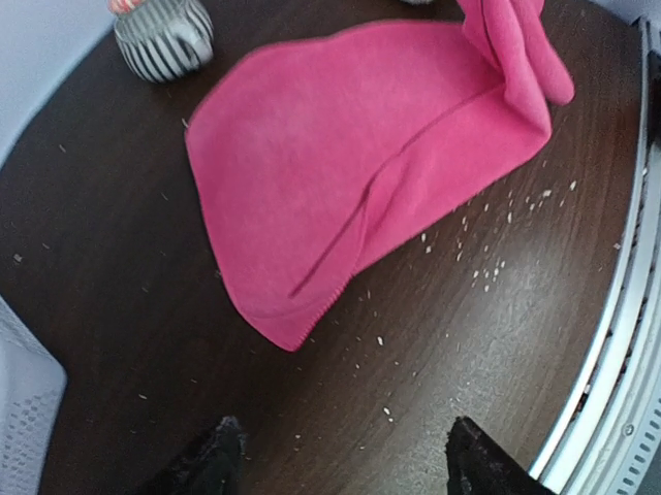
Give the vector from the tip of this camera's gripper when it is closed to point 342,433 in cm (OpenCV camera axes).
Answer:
(0.1, 7.1, 13.0)

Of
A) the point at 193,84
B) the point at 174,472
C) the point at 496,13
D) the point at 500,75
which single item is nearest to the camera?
the point at 174,472

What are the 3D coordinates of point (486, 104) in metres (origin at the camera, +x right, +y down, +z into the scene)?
(0.136, -0.141, 0.278)

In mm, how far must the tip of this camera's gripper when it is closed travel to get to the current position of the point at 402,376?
148

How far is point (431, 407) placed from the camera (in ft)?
0.736

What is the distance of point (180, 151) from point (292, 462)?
0.282 meters

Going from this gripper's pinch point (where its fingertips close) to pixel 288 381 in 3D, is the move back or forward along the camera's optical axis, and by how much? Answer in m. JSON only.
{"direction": "forward", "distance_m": 0.142}

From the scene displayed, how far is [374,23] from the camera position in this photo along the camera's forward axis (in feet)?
1.051

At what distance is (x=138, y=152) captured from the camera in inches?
11.61

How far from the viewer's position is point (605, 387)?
0.702ft

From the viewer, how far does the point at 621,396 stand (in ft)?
0.687

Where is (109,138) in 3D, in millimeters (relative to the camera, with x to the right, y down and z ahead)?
(-247, -129, 304)

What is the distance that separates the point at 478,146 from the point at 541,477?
0.911 feet

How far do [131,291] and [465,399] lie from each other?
0.915 feet

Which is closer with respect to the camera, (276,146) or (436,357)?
(436,357)

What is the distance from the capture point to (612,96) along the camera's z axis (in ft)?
0.936

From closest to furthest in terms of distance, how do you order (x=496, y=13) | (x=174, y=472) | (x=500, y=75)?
(x=174, y=472) → (x=496, y=13) → (x=500, y=75)

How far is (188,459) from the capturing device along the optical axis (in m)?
0.067

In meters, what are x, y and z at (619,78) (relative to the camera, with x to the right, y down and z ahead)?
(0.346, -0.221, 0.292)

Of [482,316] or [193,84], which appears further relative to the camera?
[193,84]

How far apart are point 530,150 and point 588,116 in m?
0.106

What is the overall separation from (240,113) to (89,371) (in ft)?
0.890

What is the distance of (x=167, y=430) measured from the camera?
228 millimetres

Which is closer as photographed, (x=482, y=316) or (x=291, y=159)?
(x=482, y=316)

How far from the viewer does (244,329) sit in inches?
9.69

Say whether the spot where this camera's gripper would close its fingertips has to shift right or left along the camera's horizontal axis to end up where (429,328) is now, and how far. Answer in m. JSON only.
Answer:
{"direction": "right", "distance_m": 0.063}

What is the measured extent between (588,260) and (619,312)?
2.18 inches
